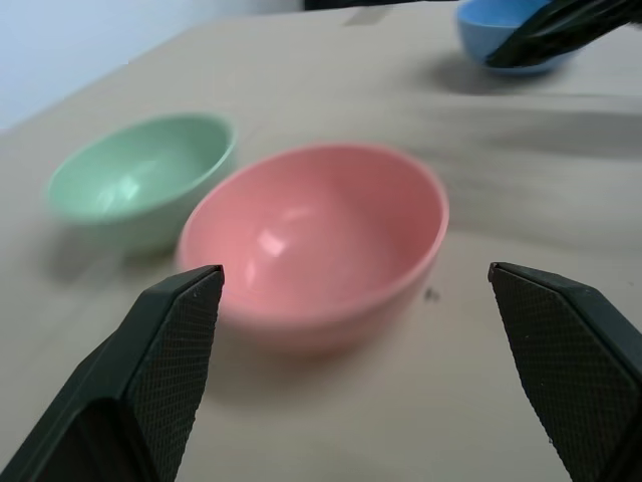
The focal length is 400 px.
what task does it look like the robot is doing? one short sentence It looks like it's picking up or sorting bowls on a table.
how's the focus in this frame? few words Soft, bowls and background blurry
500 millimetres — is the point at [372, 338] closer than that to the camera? Yes
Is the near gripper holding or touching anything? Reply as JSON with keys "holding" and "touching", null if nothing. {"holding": null, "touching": null}
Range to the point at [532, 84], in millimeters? 383 millimetres
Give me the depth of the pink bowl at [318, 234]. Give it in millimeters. 262 millimetres
